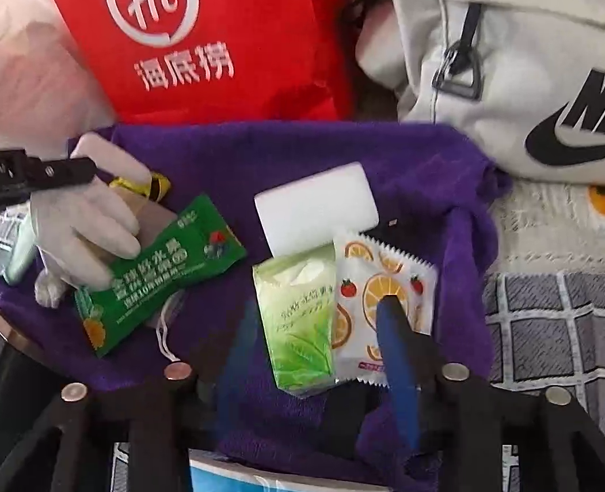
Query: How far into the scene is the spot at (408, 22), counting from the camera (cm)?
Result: Close to 18.7 cm.
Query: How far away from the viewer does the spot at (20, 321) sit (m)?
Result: About 0.186 m from the camera.
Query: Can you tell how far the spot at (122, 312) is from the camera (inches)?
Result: The camera is 8.1 in from the spot at (122, 312).
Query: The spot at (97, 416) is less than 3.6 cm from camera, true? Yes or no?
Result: no
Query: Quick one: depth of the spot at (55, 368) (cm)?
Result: It's about 18.5 cm away.
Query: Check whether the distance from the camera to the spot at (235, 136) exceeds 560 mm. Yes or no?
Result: no
